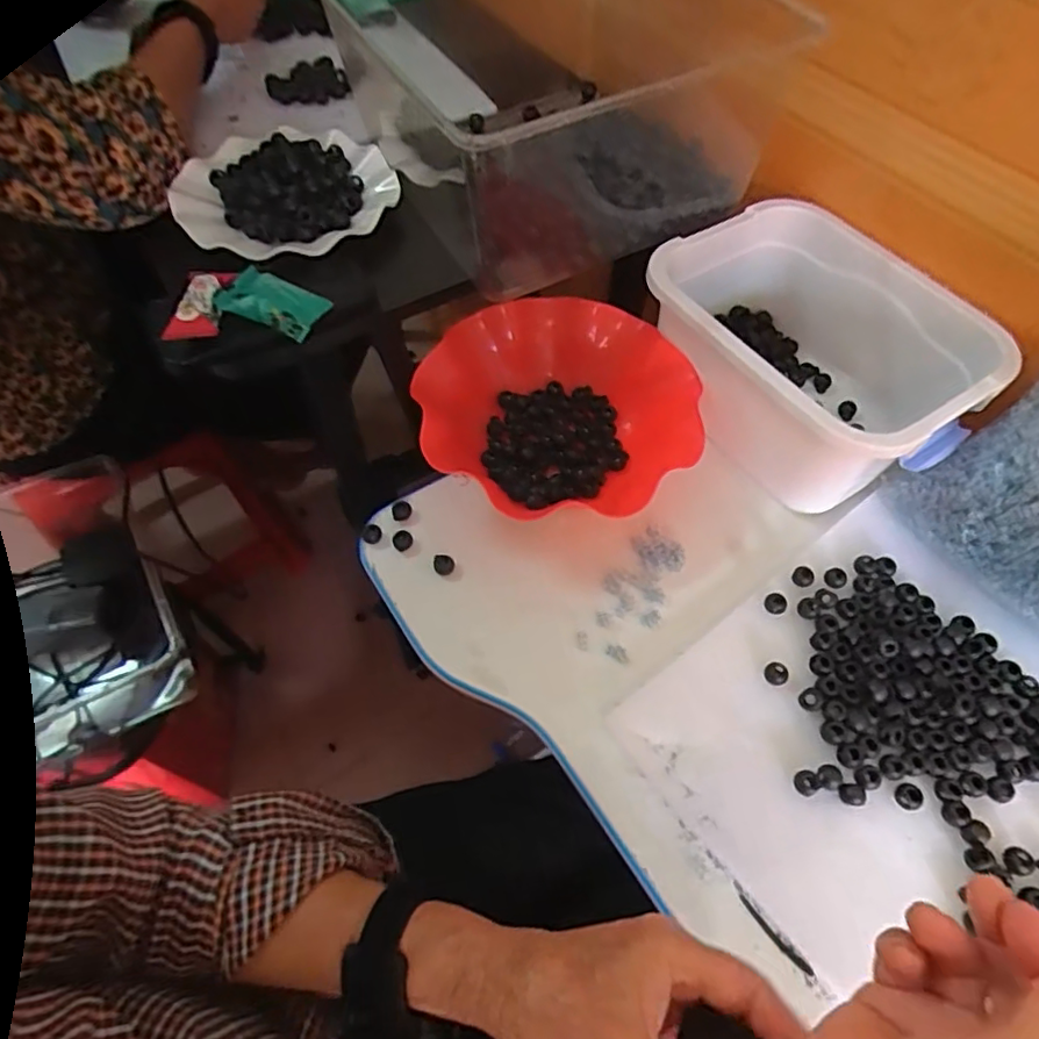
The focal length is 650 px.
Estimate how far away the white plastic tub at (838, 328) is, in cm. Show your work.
Opposite edges: (670, 240), (846, 501)
Physical size ≈ 26.7 cm
Apparent size = sqrt((846 - 670)^2 + (501 - 240)^2) = 315 px
Depth = focal length * physical size / apparent size = 650 * 26.7 / 315 = 55.1 cm
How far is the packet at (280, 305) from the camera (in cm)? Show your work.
Opposite edges: (225, 287), (319, 321)
Physical size ≈ 7.4 cm
Apparent size = sqrt((319 - 225)^2 + (321 - 287)^2) = 100 px
Depth = focal length * physical size / apparent size = 650 * 7.4 / 100 = 48.1 cm
